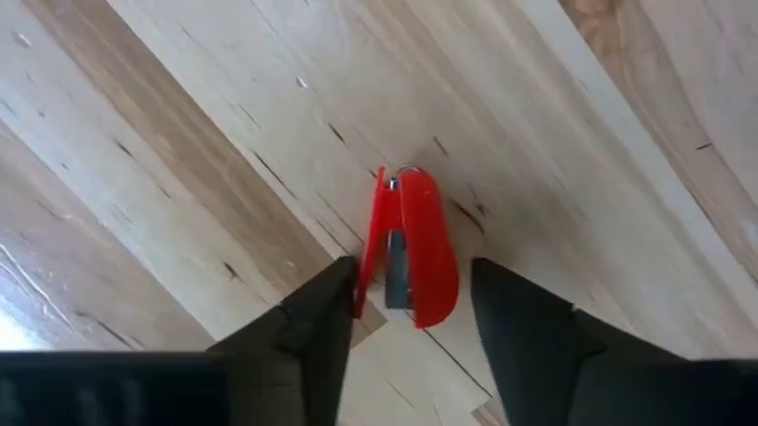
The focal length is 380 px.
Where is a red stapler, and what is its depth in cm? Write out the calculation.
Position in the image: (406, 226)
Opposite edges: (404, 307), (426, 173)
Size in the image = √((426 - 404)² + (307 - 173)²) = 136 px
True size ≈ 3.6 cm
Depth = focal length × true size / size in the image = 380 × 3.6 / 136 = 10.1 cm
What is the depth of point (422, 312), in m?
0.096
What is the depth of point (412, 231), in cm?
9.5
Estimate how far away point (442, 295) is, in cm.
9.6
